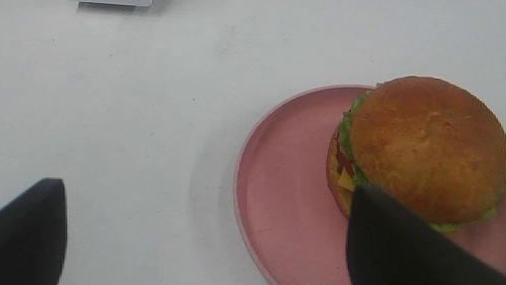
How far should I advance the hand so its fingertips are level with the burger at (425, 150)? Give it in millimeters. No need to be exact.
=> 158mm
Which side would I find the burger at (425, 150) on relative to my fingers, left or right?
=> right
